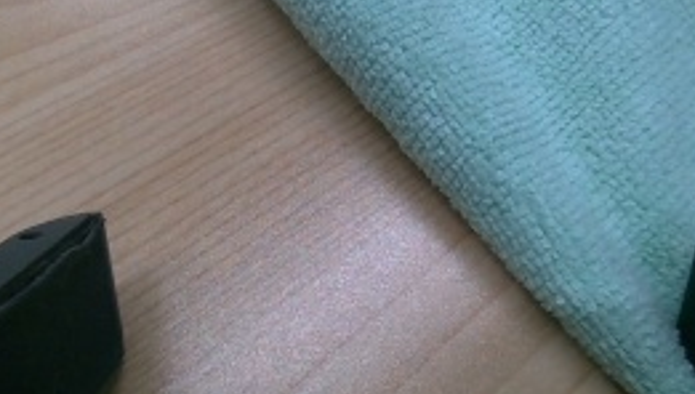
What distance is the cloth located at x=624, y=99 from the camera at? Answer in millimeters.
104
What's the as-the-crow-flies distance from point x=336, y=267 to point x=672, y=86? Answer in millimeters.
70
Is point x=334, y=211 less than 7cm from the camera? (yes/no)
No
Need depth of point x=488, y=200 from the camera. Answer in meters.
0.092
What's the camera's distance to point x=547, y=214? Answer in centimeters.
9.0
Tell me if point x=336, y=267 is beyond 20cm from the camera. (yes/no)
No
